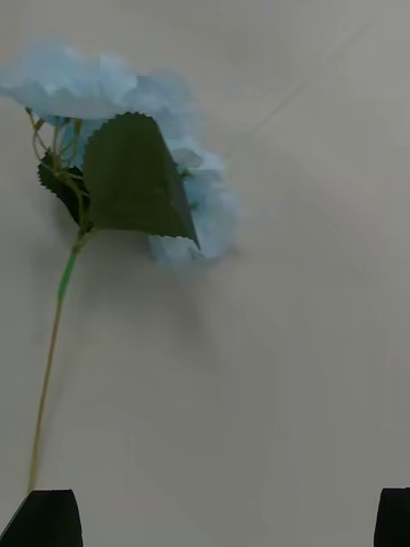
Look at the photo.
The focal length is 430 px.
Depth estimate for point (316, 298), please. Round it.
approximately 30cm

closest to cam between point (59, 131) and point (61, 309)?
point (59, 131)

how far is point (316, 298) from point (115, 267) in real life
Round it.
approximately 15cm

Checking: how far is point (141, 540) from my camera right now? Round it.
approximately 28cm

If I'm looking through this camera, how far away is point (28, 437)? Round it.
approximately 31cm

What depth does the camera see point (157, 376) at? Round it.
approximately 30cm

